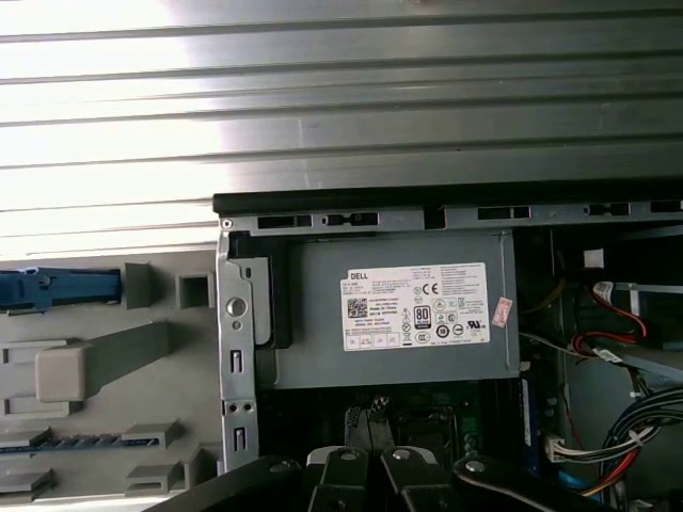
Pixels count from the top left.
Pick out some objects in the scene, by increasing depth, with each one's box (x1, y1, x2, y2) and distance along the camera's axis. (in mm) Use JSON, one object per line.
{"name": "grey plastic panel", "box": [257, 230, 519, 389], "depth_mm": 218}
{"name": "grey power supply unit", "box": [217, 209, 519, 467], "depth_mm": 220}
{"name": "blue plastic clip", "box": [0, 268, 122, 313], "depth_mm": 231}
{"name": "black cable bundle", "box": [585, 387, 683, 495], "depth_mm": 305}
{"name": "red wire", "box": [605, 449, 639, 481], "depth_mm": 311}
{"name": "red wire", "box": [571, 331, 636, 356], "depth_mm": 334}
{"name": "white cable connector", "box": [544, 434, 566, 463], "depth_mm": 337}
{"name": "grey plastic panel", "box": [0, 251, 221, 498], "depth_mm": 365}

